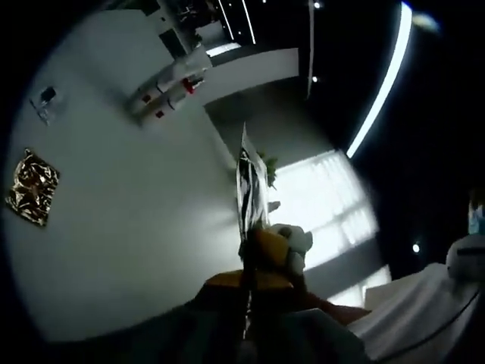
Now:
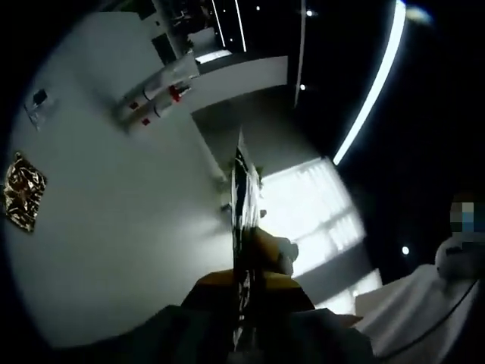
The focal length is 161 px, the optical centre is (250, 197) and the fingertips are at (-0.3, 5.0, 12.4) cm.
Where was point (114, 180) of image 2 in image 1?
[128, 173]
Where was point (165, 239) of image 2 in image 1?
[177, 231]
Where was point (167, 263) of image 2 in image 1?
[181, 255]
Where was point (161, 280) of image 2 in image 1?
[174, 272]
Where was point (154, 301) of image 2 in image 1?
[163, 294]
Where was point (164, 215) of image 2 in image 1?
[178, 207]
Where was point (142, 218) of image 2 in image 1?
[155, 210]
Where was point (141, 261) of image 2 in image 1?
[154, 253]
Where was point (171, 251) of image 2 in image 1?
[185, 242]
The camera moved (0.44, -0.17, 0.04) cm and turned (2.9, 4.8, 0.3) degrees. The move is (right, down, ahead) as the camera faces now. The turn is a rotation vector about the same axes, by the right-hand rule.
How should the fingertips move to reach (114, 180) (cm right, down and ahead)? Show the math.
In image 1: (128, 173)
Lens distortion: too large to triangulate
Estimated depth ≈ 18.3 cm
Right of the camera ≈ -21.3 cm
Down from the camera ≈ -2.8 cm
Offset = (right, down, depth) - fingertips = (-21.3, -2.8, 18.3) - (-0.3, 5.0, 12.4) = (-21.0, -7.8, 5.9) cm
Between the fingers? no
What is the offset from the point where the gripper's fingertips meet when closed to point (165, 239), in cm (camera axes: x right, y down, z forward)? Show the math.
In image 1: (177, 231)
Lens distortion: too large to triangulate
Estimated depth ≈ 28.3 cm
Right of the camera ≈ -17.0 cm
Down from the camera ≈ 8.3 cm
Offset = (right, down, depth) - fingertips = (-17.0, 8.3, 28.3) - (-0.3, 5.0, 12.4) = (-16.7, 3.3, 15.9) cm
Between the fingers? no
